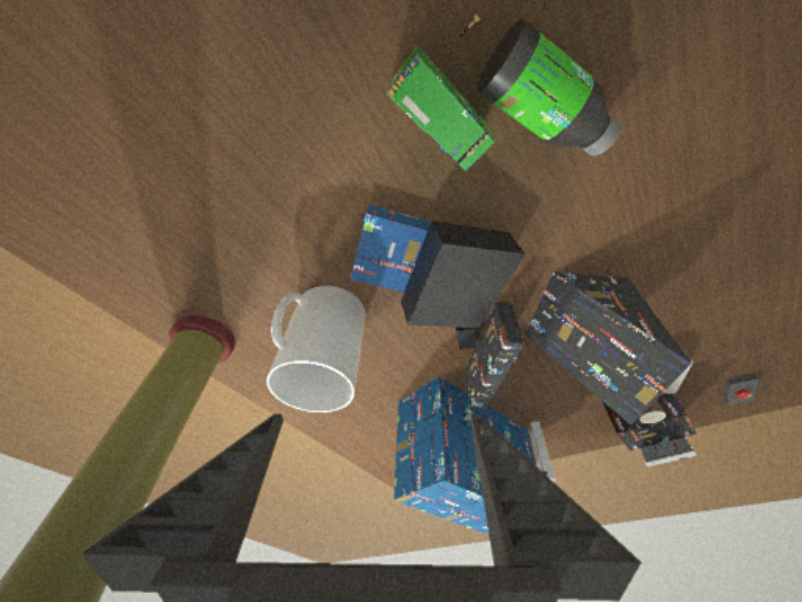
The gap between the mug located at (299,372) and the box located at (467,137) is 0.22 m.
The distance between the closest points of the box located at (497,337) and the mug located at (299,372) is 0.17 m.
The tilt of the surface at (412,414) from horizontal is 90°.
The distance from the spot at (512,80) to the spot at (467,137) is 0.05 m.
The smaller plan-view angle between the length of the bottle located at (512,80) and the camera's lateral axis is 30°.
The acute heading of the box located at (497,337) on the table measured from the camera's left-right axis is 81°.
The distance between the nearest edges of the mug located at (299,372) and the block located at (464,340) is 0.13 m.
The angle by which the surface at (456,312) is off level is 15°.
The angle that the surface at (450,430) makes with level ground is 90°.
